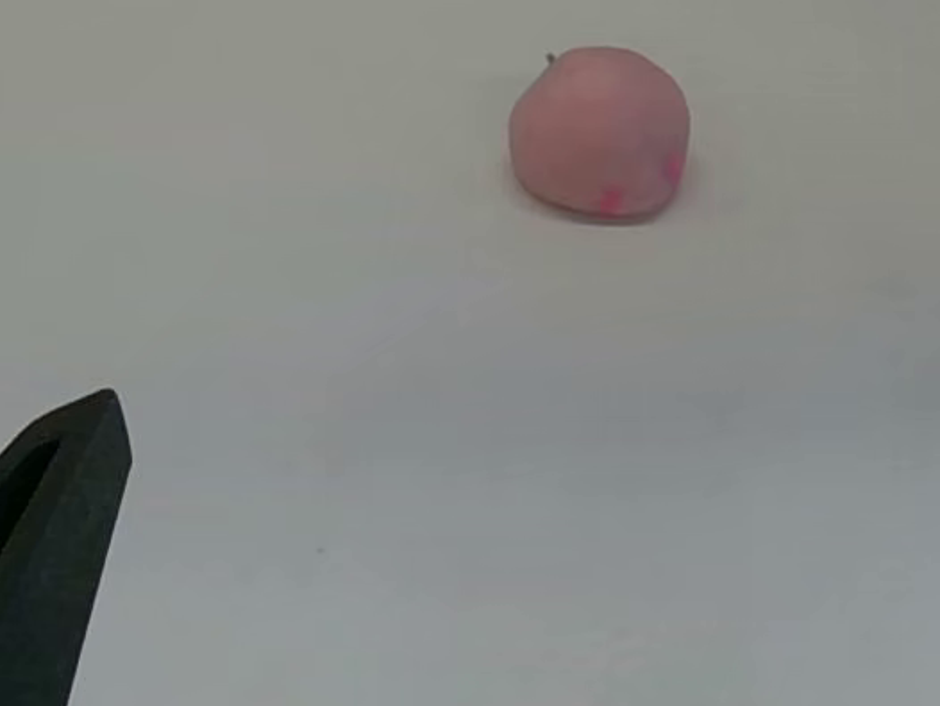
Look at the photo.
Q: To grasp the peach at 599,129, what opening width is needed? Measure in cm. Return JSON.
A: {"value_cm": 6.4}
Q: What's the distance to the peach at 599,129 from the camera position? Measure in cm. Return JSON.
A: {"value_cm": 39.6}
